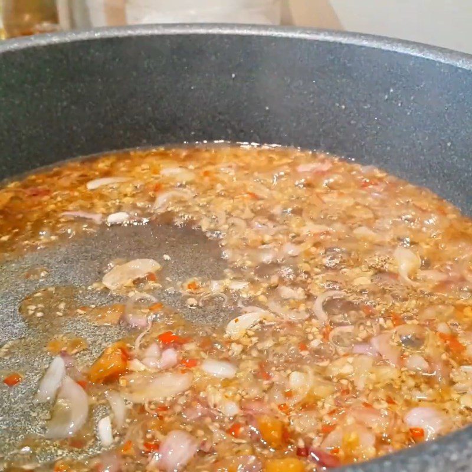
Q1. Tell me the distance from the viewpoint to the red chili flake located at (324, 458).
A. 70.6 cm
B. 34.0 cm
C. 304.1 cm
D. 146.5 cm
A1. B

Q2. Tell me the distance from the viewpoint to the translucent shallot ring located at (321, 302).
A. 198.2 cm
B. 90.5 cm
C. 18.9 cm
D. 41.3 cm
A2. D

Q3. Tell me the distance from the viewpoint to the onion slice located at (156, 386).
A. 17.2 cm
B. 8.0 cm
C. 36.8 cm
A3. C

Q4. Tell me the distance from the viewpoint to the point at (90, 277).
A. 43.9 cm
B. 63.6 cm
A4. A

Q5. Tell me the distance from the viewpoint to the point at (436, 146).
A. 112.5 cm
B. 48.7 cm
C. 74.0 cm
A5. B

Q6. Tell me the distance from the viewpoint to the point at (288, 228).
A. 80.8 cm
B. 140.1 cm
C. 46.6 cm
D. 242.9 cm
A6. C

